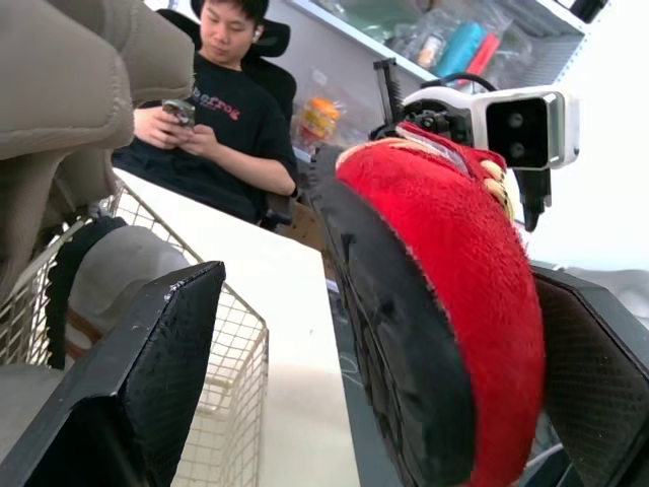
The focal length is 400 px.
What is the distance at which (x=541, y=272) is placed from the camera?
8.3cm

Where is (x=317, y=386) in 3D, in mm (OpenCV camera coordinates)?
(-11, 165, 458)

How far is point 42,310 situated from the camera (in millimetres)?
191

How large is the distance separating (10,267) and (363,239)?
4.73 inches

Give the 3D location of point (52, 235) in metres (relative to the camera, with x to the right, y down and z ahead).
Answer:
(-0.131, -0.003, 0.189)

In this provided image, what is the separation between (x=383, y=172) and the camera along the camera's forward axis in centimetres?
8.5

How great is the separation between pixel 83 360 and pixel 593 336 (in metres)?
0.082

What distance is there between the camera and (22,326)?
18.3 cm

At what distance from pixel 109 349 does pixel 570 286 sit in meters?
0.080

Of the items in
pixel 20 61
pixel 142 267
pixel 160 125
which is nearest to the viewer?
pixel 20 61

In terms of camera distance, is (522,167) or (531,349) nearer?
(531,349)

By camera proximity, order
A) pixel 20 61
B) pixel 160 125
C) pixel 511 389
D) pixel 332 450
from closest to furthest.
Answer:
pixel 511 389 < pixel 20 61 < pixel 332 450 < pixel 160 125

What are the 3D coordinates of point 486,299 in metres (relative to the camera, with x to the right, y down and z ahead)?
(0.026, 0.010, 0.066)

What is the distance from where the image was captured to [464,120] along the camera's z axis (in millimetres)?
243

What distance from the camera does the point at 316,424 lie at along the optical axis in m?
0.409

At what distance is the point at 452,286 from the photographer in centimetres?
6.7

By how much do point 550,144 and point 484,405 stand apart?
0.201m

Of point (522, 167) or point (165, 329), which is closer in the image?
point (165, 329)

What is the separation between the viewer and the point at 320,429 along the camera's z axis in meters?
0.407

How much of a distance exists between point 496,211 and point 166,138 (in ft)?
3.185

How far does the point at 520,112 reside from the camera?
0.224 m

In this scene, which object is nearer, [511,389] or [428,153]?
[511,389]

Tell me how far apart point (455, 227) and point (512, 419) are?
0.109 ft
